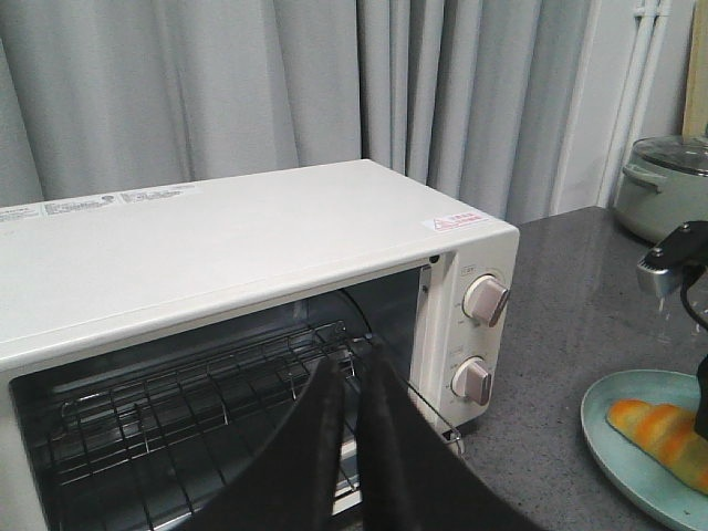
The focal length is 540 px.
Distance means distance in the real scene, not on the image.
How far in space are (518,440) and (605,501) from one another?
79 millimetres

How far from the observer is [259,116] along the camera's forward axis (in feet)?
2.00

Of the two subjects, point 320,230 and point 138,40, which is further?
point 138,40

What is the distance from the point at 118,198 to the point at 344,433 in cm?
38.0

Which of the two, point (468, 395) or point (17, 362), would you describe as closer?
point (17, 362)

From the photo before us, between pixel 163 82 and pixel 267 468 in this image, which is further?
pixel 163 82

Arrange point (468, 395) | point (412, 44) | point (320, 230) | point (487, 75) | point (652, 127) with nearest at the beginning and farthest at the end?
point (320, 230) < point (468, 395) < point (412, 44) < point (487, 75) < point (652, 127)

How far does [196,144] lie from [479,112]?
0.44 m

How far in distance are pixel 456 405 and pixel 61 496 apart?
0.29m

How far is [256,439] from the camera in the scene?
439 mm

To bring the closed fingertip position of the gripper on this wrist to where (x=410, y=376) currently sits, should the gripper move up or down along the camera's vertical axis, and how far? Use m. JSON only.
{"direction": "down", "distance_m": 0.069}

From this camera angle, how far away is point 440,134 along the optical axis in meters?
0.82

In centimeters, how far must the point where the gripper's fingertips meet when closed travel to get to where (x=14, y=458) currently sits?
22.4

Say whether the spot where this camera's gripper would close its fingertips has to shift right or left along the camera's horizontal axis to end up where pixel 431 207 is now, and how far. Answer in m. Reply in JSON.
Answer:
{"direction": "right", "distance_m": 0.061}

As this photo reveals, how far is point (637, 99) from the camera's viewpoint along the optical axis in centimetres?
95.8

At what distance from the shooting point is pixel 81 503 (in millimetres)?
379

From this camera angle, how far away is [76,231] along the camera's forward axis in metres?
0.36

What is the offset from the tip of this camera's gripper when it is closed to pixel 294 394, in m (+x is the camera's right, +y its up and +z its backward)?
(-0.052, -0.099, -0.362)

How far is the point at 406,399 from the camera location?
9.3 centimetres

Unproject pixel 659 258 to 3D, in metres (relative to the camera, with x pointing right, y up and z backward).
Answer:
(0.210, -0.010, -0.379)

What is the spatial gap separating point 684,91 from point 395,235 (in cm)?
90.4

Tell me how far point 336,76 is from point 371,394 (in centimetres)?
63.2

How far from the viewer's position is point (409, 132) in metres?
0.79

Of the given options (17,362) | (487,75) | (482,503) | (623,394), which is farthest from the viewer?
(487,75)

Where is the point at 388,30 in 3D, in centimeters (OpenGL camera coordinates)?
(4.3, 26.7, -68.7)

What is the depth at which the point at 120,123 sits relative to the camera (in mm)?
538

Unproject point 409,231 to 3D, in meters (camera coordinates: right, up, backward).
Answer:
(0.039, 0.008, -0.381)
